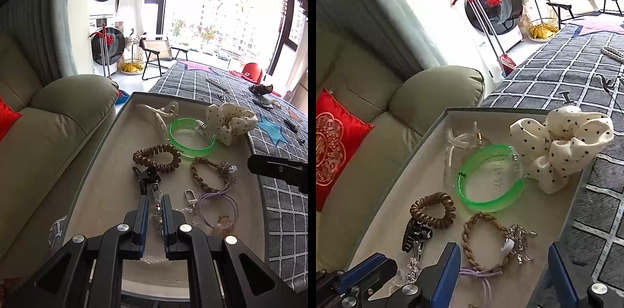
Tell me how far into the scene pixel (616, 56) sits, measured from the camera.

I'd estimate 28.0 cm.

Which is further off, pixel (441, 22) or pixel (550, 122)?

The more distant is pixel (441, 22).

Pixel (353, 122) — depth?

The depth is 78.2 cm.

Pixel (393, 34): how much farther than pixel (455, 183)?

Just about 54.5 cm.

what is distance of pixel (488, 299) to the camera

It's 14.5 cm away.

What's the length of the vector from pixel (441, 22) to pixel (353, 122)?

I'd say 60.3 cm.

